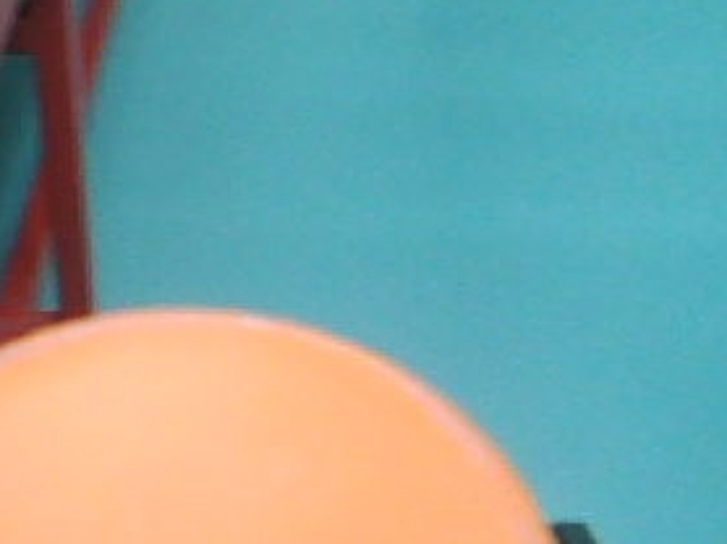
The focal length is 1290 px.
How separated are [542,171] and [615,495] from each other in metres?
0.569

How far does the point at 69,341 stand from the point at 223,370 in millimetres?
13

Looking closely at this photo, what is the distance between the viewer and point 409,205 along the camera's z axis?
5.981ft

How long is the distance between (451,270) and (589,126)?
395 mm

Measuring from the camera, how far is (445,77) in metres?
2.065

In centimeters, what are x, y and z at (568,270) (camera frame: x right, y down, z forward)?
(26.2, -0.2, 174.8)

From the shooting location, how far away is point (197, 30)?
2.130 metres

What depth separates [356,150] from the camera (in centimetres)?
191.0

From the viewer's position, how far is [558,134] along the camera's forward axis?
1968 millimetres

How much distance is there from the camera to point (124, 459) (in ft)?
0.323

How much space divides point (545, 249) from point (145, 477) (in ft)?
5.557

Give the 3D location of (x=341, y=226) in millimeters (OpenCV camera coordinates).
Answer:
(-30, -62, 1779)

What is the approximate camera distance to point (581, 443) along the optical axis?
1.533m

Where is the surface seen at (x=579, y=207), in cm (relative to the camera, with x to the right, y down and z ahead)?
(29.0, -8.9, 184.4)

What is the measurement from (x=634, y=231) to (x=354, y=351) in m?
1.739

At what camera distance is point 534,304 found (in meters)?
1.696

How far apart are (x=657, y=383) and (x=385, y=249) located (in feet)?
1.235

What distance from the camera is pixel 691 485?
4.925 ft
